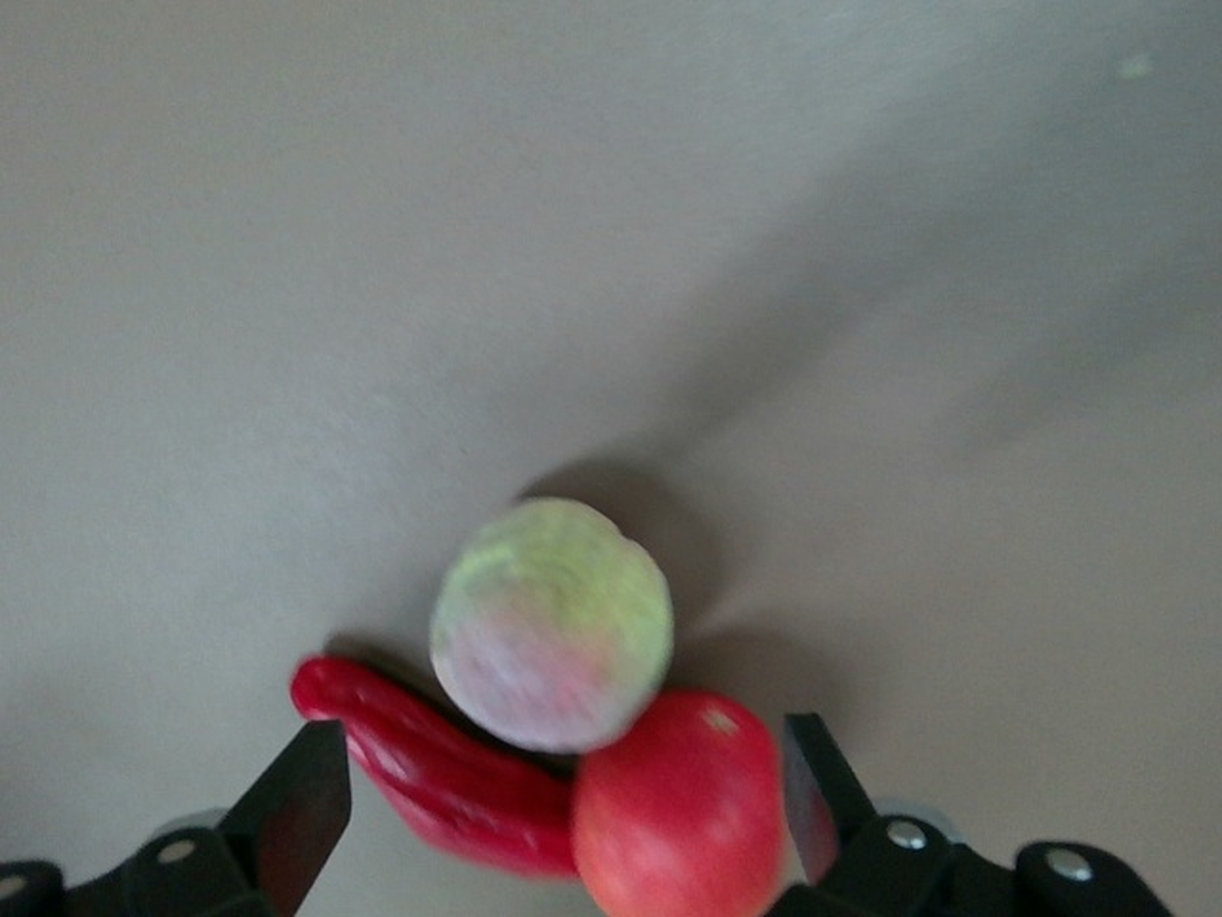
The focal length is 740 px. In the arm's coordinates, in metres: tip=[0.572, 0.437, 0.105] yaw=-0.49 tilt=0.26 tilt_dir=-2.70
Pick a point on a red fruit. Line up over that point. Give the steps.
Red fruit: pixel (676, 803)
Going straight down, the gripper lands at: (607, 600)
Offset right in the picture ≈ 0.021 m
Offset up in the picture ≈ -0.061 m
Picture right, in the arm's axes = (cos(yaw), sin(yaw)) = (cos(-0.49), sin(-0.49)) = (0.882, -0.471)
Picture up, in the arm's axes = (-sin(yaw), cos(yaw)) = (0.471, 0.882)
Move = offset right × picture right + offset up × picture up = 0.021 × (0.882, -0.471) + (-0.061) × (0.471, 0.882) = (-0.010, -0.064) m
Goal = tip + move = (0.572, 0.437) + (-0.010, -0.064) = (0.562, 0.373) m
Distance to move = √((-0.010)² + (-0.064)²) = 0.065 m
Already lined up (within 0.02 m)? 0.065 ≥ 0.02, so no
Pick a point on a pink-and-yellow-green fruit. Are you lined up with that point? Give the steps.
Pink-and-yellow-green fruit: pixel (554, 621)
Going straight down, the gripper lands at: (607, 600)
Offset right in the picture ≈ -0.014 m
Offset up in the picture ≈ -0.002 m
Picture right, in the arm's axes = (cos(yaw), sin(yaw)) = (cos(-0.49), sin(-0.49)) = (0.882, -0.471)
Picture up, in the arm's axes = (-sin(yaw), cos(yaw)) = (0.471, 0.882)
Move = offset right × picture right + offset up × picture up = -0.014 × (0.882, -0.471) + (-0.002) × (0.471, 0.882) = (-0.013, 0.005) m
Goal = tip + move = (0.572, 0.437) + (-0.013, 0.005) = (0.559, 0.442) m
Distance to move = √((-0.013)² + 0.005²) = 0.014 m
Lined up (within 0.02 m)? 0.014 < 0.02, so yes
